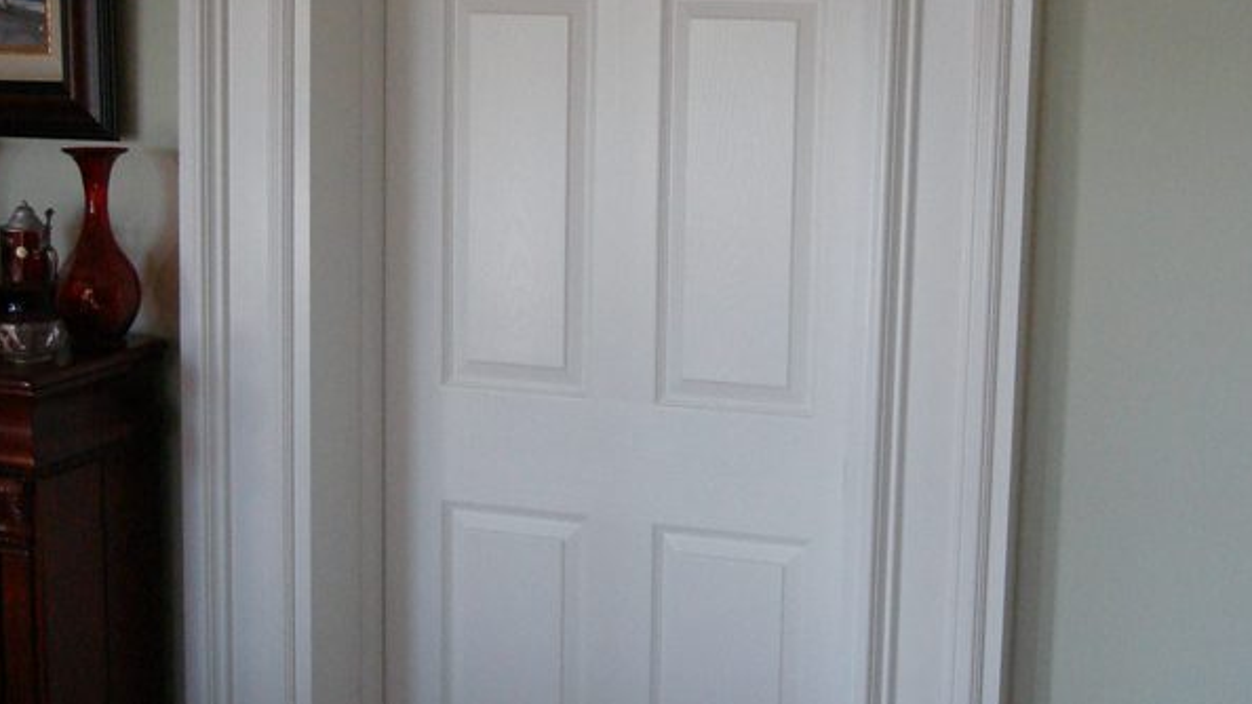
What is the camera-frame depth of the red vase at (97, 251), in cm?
278.1
